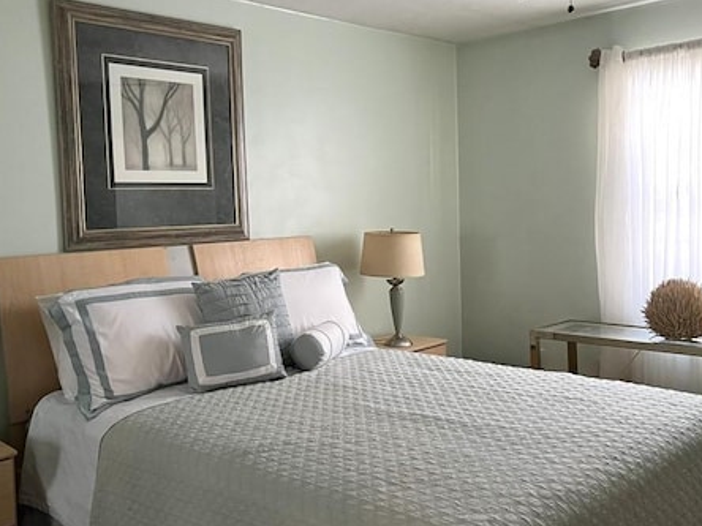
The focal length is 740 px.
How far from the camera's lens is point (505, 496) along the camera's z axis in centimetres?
179

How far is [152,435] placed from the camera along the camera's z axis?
236cm

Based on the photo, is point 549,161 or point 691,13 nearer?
point 691,13

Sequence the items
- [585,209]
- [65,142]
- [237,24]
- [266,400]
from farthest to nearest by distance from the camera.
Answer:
[585,209]
[237,24]
[65,142]
[266,400]

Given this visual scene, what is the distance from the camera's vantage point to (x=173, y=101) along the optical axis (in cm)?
352

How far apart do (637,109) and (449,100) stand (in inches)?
51.7

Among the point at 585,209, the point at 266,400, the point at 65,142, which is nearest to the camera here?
the point at 266,400

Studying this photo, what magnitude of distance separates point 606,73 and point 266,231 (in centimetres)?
213

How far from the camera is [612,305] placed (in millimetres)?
4286

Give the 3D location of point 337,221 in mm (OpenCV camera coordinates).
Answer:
(-78, -240, 4343)

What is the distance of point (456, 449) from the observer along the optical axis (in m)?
2.10

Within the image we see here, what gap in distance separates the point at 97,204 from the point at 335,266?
1250 mm

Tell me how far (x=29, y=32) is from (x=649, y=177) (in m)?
3.18

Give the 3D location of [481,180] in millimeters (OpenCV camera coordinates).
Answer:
(873, -550, 4950)

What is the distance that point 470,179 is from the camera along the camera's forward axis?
502 cm

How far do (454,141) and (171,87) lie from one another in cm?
219

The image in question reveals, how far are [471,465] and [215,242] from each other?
209cm

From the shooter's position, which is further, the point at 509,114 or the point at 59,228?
the point at 509,114

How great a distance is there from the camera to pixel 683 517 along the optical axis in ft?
6.89

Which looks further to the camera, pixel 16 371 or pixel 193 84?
pixel 193 84

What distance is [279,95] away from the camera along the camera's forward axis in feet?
13.1

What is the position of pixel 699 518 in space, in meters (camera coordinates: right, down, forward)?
(1.01, 0.75, 2.16)

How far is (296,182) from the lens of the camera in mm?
4105
